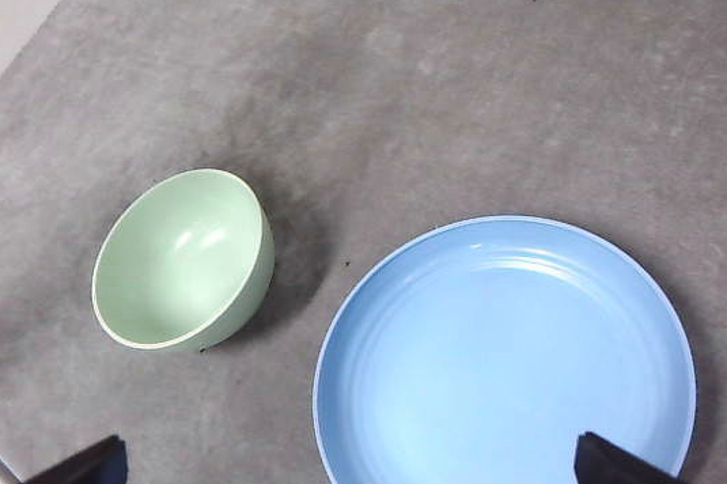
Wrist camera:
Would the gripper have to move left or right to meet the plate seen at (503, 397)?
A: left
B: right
B
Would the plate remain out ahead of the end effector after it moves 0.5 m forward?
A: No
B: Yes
A
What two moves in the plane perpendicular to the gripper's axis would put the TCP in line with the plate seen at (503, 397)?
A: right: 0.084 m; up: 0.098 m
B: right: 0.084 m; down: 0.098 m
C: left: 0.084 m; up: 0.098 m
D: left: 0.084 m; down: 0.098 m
B
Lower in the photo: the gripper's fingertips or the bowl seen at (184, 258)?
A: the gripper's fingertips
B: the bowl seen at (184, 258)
A
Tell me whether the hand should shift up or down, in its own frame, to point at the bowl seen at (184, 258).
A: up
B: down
B
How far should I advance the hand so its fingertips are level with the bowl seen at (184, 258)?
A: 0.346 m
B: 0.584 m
A
